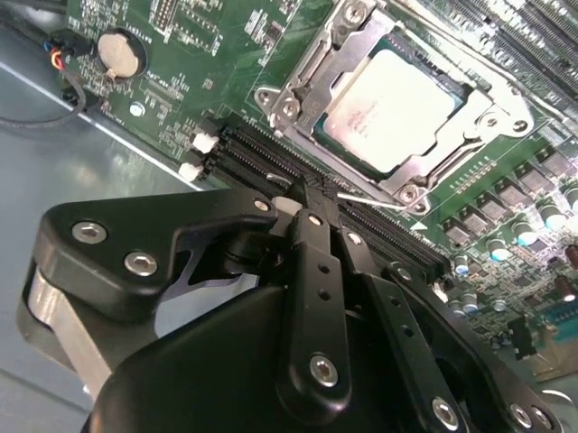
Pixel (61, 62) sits 15.7 cm from the camera.
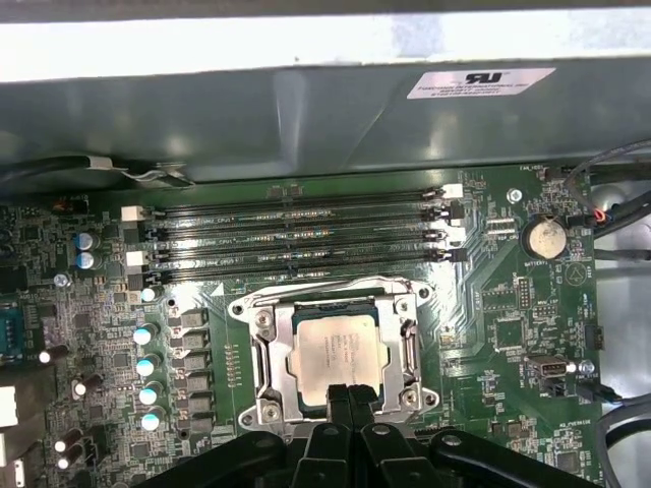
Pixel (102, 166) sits 15.1 cm from the camera.
